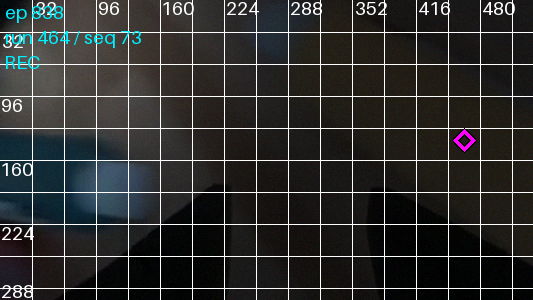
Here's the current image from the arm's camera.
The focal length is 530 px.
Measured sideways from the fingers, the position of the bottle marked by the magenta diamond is 6.2 centimetres right.
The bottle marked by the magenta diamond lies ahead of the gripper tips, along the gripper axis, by 6.9 centimetres.
